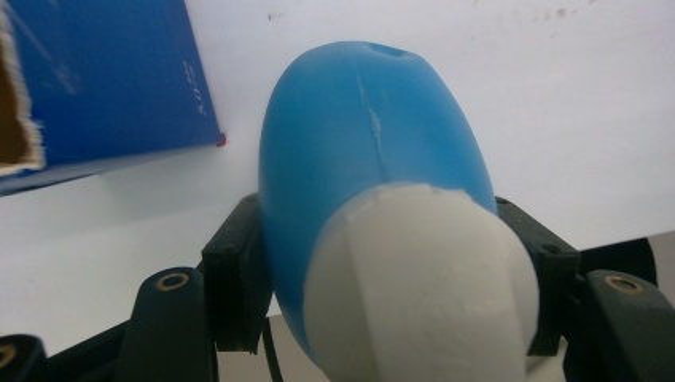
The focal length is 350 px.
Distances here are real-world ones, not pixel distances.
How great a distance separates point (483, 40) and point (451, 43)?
24 millimetres

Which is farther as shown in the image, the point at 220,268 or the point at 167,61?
the point at 167,61

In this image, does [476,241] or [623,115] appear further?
[623,115]

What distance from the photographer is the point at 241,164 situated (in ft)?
0.884

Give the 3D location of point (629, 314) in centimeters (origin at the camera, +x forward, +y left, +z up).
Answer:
(6.2, -5.3, -2.2)

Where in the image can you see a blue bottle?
(374, 136)

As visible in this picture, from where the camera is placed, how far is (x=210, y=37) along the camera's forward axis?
9.96 inches

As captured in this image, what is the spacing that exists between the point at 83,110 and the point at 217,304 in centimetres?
9.3

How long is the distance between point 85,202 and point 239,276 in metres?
0.263

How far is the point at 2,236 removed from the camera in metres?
0.274

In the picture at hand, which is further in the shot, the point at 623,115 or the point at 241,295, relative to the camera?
the point at 623,115

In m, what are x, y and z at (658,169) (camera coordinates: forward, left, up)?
(0.284, -0.265, 0.018)

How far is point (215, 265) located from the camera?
0.076 metres

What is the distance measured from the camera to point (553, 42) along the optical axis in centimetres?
26.2

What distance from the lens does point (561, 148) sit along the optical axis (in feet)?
0.907

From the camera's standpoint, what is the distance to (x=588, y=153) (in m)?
0.278

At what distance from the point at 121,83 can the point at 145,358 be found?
0.433 ft

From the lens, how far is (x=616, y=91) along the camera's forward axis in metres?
0.270
